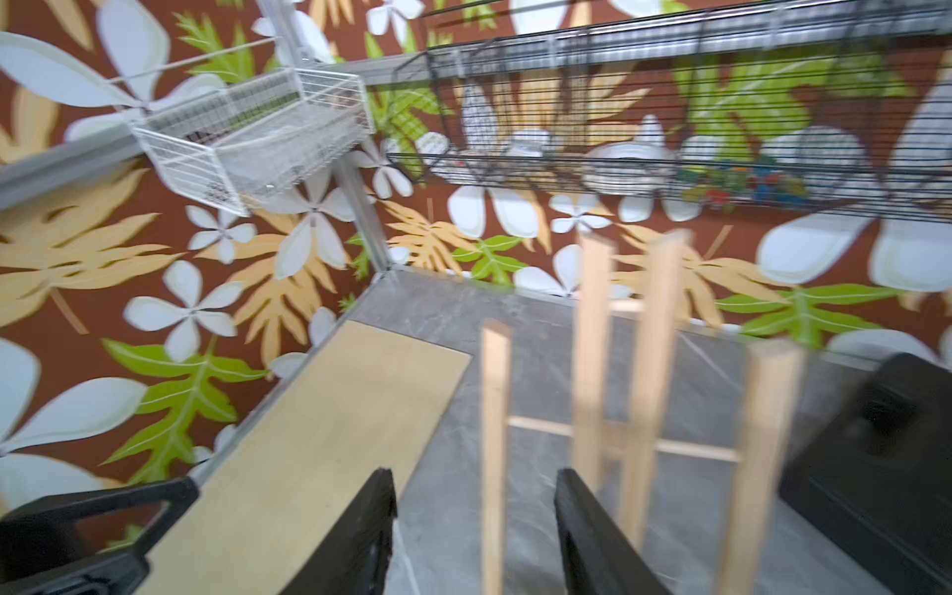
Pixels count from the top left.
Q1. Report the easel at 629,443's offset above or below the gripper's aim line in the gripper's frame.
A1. 0.062m down

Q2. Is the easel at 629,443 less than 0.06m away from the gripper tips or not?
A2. nope

